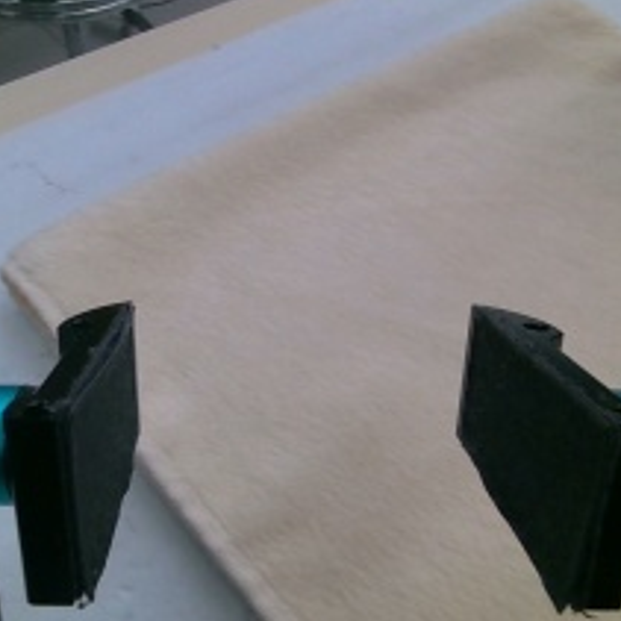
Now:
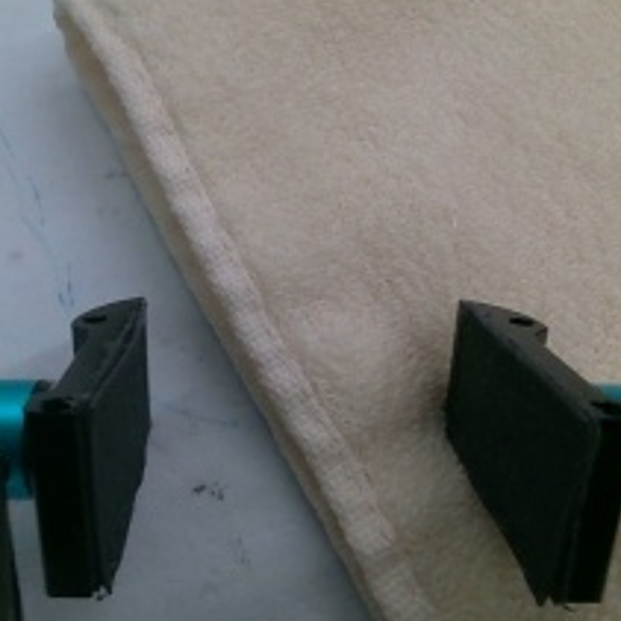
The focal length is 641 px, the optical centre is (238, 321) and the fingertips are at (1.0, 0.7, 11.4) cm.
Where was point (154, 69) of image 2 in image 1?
[52, 295]
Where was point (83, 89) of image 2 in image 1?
[21, 311]
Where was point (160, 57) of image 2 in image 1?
[55, 289]
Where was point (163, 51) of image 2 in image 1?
[56, 286]
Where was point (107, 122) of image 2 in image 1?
[37, 327]
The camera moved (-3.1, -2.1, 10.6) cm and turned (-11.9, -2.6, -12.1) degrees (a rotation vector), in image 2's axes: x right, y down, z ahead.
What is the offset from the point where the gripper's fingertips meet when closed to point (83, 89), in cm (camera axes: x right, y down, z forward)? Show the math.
Match in image 1: (21, 311)
Lens distortion: small
Corrected for the turn = (21, 311) rotated by (11.9, 2.6, 12.1) degrees = (68, 134)
Shift in y = 134 − 89 = 45 px
Pixels from centre = 134 − 321 = -187 px
Depth = (focal length × move down − pixels from centre × move ahead) ÷ shift = (641 × (-2.1) − (-187) × 10.6) ÷ 45 = (-1346.1 − (-1982.2)) ÷ 45 = 636.1 ÷ 45 = 14.1 cm
Right of the camera = (x − centre x) × depth ÷ focal length = (83 − 238) × 14.1 ÷ 641 = -3.4 cm
Down from the camera = (y − centre y) × depth ÷ focal length = (89 − 321) × 14.1 ÷ 641 = -5.1 cm
From the fingertips = (right, down, depth) − fingertips = (-3.4, -5.1, 14.1) − (1.0, 0.7, 11.4) = (-4.4, -5.8, 2.7) cm
Between the fingers? no
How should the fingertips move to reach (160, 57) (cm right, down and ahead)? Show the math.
Match in image 1: (55, 289)
Lens distortion: small
Corrected for the turn = (55, 289) rotated by (11.9, 2.6, 12.1) degrees = (105, 118)
Shift in y = 118 − 57 = 61 px
Pixels from centre = 118 − 321 = -203 px
Depth = (focal length × move down − pixels from centre × move ahead) ÷ shift = (641 × (-2.1) − (-203) × 10.6) ÷ 61 = (-1346.1 − (-2151.8)) ÷ 61 = 805.7 ÷ 61 = 13.2 cm
Right of the camera = (x − centre x) × depth ÷ focal length = (160 − 238) × 13.2 ÷ 641 = -1.6 cm
Down from the camera = (y − centre y) × depth ÷ focal length = (57 − 321) × 13.2 ÷ 641 = -5.4 cm
From the fingertips = (right, down, depth) − fingertips = (-1.6, -5.4, 13.2) − (1.0, 0.7, 11.4) = (-2.6, -6.1, 1.8) cm
Between the fingers? no
